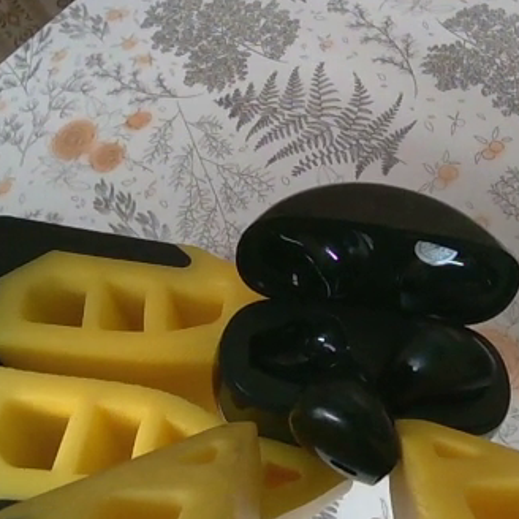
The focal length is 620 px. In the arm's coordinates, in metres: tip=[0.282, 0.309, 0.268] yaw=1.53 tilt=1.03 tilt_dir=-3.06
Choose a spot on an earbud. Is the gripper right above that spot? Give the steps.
Earbud: pixel (340, 421)
Going straight down, the gripper lands at: (324, 450)
Error right in the picture ≈ 0.005 m
Error up in the picture ≈ 0.000 m
Picture right, in the arm's axes = (cos(yaw), sin(yaw)) = (cos(1.53), sin(1.53)) = (0.041, 0.999)
Picture up, in the arm's axes = (-sin(yaw), cos(yaw)) = (-0.999, 0.041)
Move = error right × picture right + error up × picture up = 0.005 × (0.041, 0.999) + 0.000 × (-0.999, 0.041) = (0.000, 0.005) m
Target = tip + move = (0.282, 0.309) + (0.000, 0.005) = (0.282, 0.314) m
Length of the move = √(0.000² + 0.005²) = 0.005 m
Lined up (within 0.02 m)? 0.005 < 0.02, so yes
